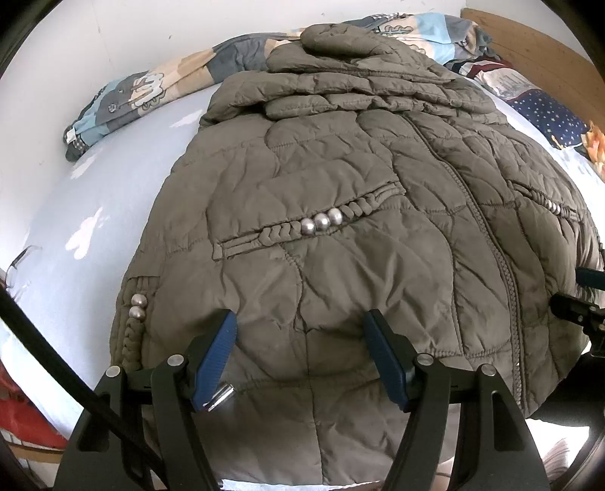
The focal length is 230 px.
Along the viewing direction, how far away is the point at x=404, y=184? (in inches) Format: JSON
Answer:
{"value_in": 6.1}
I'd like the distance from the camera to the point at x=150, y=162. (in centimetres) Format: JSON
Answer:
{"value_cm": 29.9}
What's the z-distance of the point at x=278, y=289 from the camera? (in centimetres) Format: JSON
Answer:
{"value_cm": 12.6}
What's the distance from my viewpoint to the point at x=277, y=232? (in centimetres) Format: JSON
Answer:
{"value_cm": 14.4}
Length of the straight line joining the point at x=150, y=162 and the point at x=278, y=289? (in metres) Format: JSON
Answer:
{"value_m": 0.332}
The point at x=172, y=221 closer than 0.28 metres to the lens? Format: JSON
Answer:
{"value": true}
